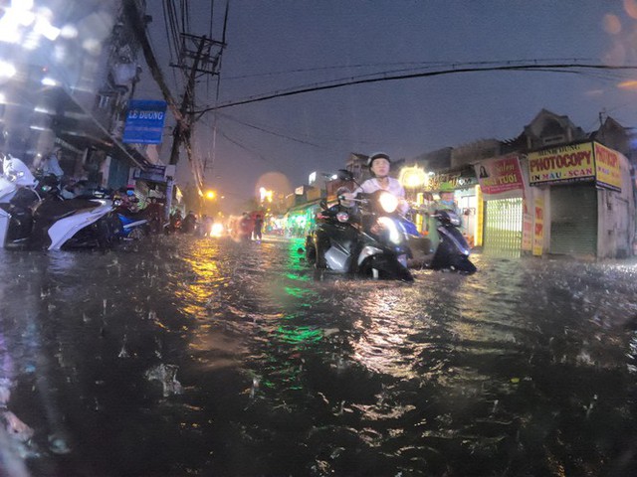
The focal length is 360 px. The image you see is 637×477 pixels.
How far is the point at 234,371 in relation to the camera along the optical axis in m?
1.85

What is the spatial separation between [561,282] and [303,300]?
16.9 feet

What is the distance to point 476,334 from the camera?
107 inches

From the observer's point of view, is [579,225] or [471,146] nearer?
[579,225]

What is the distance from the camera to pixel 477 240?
18.3 m

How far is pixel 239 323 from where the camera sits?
2732 mm

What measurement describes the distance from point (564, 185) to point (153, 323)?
1865 centimetres

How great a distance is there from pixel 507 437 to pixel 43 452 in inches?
64.4

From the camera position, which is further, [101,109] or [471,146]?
[471,146]

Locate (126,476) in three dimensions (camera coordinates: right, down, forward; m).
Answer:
(-0.58, 0.72, 1.09)

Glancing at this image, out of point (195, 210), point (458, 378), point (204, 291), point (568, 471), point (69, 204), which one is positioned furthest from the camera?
point (195, 210)

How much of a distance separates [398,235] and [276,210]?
63355mm

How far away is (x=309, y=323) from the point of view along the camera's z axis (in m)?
2.82

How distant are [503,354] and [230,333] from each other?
1802 mm

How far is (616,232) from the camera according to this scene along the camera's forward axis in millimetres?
16438

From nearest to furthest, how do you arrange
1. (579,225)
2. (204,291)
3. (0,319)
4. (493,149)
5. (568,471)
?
(568,471)
(0,319)
(204,291)
(579,225)
(493,149)

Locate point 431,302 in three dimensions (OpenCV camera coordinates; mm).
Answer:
(1188, 675, 3766)

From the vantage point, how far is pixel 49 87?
11250 mm

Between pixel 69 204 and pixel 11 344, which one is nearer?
pixel 11 344

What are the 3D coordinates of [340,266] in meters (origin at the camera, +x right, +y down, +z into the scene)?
(0.37, 0.47, 5.88)

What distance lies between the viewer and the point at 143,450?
3.92ft

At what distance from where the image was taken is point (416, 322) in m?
2.95

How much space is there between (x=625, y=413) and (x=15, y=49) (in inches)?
558
